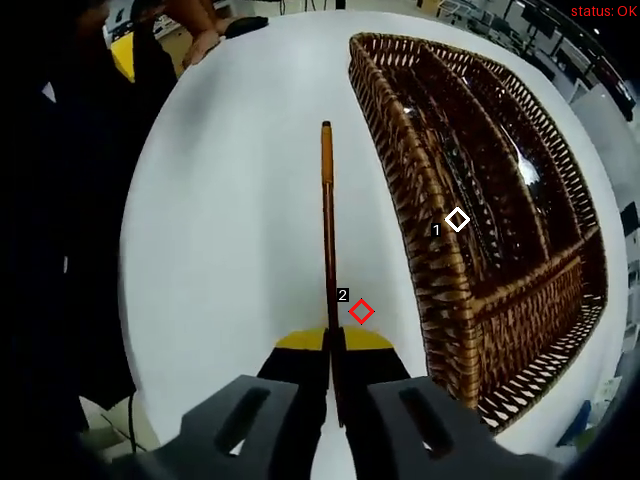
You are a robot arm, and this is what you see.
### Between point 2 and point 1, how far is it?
approx. 96 mm

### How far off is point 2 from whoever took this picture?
approx. 127 mm

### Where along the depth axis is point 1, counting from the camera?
approx. 137 mm

